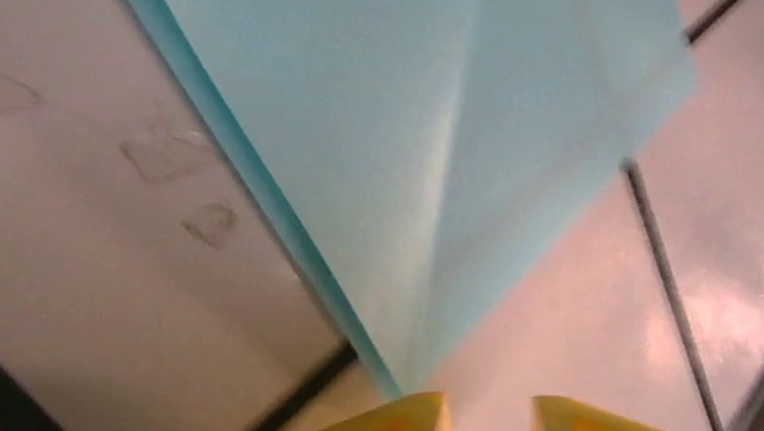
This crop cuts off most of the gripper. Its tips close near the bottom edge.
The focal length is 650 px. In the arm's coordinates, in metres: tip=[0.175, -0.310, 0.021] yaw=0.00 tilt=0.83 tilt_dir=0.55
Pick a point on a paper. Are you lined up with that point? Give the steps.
Paper: at (432, 38)
Going straight down, the gripper lands at: (435, 402)
Error right in the image ≈ -0.001 m
Error up in the image ≈ 0.057 m
Image right, in the arm's axes = (cos(yaw), sin(yaw)) = (cos(0.00), sin(0.00)) = (1.000, 0.000)
Image up, in the arm's axes = (-sin(yaw), cos(yaw)) = (0.000, 1.000)
Move = error right · image right + error up · image up = -0.001 · (1.000, 0.000) + 0.057 · (0.000, 1.000) = (-0.001, 0.057) m
New position = tip + move = (0.175, -0.310) + (-0.001, 0.057) = (0.174, -0.253) m
Distance to move = √((-0.001)² + 0.057²) = 0.057 m
Lined up (within 0.02 m)? 0.057 ≥ 0.02, so no
